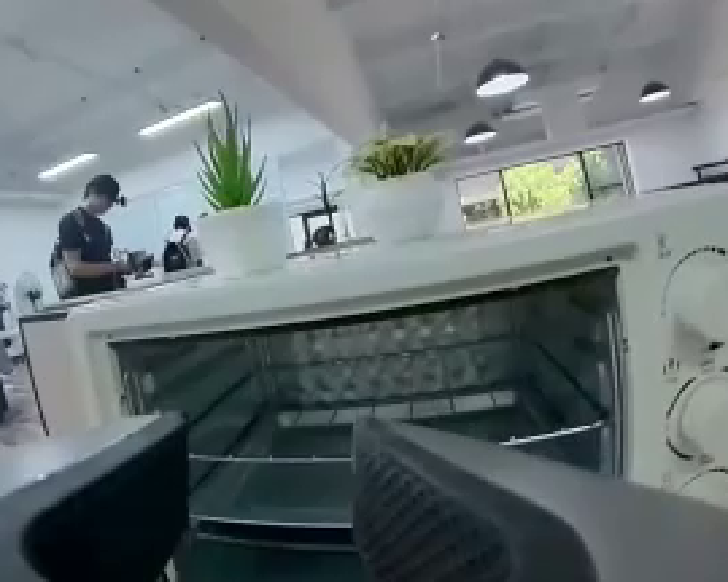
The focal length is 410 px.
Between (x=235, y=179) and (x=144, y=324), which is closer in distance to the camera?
(x=144, y=324)

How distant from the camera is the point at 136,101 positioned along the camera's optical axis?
15.194 feet

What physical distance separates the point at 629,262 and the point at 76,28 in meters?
4.70

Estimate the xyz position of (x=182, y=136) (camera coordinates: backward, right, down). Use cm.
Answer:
(-479.5, -239.1, -205.2)

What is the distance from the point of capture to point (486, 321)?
0.45m

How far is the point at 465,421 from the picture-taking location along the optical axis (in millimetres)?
437

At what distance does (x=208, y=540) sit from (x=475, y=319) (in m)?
0.34

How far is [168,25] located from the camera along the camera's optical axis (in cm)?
343.0

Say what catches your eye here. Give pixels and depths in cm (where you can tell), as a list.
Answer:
- oven (384, 357): 47.3 cm
- wire rack (327, 456)

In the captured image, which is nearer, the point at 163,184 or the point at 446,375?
the point at 446,375

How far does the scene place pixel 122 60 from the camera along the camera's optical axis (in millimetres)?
3718

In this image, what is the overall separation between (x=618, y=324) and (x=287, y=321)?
0.584 ft

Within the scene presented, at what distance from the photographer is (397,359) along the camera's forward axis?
0.47 meters

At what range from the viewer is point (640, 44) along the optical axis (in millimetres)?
4979

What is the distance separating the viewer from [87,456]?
0.217ft

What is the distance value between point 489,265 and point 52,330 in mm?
769

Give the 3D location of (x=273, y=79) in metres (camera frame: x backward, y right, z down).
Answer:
(-2.345, -0.546, -1.356)

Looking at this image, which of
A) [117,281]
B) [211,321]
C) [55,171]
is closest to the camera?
[211,321]
